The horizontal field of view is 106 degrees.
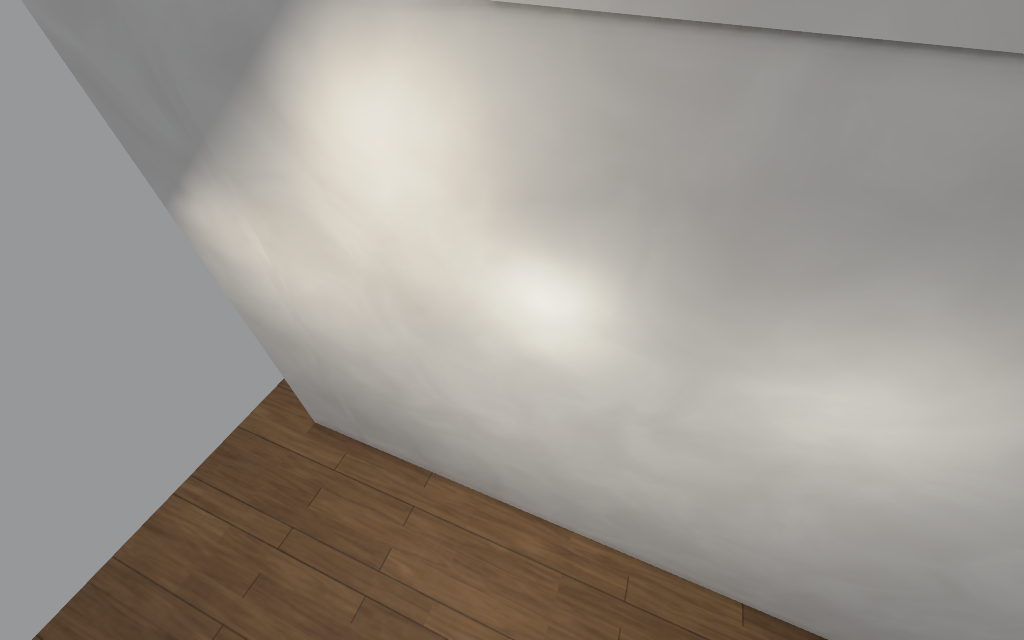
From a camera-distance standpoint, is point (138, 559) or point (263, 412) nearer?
point (138, 559)

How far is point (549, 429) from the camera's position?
1692 mm

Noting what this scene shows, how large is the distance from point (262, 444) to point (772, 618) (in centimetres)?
339.2

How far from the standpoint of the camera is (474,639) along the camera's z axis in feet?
6.863

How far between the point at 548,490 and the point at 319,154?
1.909 m

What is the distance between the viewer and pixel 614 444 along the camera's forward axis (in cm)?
157.9

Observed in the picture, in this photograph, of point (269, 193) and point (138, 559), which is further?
point (138, 559)

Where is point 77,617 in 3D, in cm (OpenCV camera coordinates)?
(-234.9, 160.8, 211.5)

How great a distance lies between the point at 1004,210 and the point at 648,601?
238.3 centimetres

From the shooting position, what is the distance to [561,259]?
104.5cm

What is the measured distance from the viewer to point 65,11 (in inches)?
43.20

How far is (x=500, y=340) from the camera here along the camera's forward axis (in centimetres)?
138.8

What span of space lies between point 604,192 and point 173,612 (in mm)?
3064

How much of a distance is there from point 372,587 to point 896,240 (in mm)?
2719

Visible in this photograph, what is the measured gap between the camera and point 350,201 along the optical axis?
1.192 metres

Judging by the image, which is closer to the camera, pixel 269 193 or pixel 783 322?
pixel 783 322

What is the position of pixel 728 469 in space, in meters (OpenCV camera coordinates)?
(0.779, 0.538, 1.408)

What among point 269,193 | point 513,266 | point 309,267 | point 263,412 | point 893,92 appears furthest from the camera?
point 263,412

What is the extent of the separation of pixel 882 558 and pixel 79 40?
314.0cm

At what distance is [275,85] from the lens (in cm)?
100.5

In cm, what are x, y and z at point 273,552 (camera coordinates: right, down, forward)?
(-143.0, 139.4, 234.6)

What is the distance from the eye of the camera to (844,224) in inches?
29.17

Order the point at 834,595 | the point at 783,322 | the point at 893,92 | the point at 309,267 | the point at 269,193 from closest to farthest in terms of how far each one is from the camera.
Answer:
1. the point at 893,92
2. the point at 783,322
3. the point at 269,193
4. the point at 309,267
5. the point at 834,595
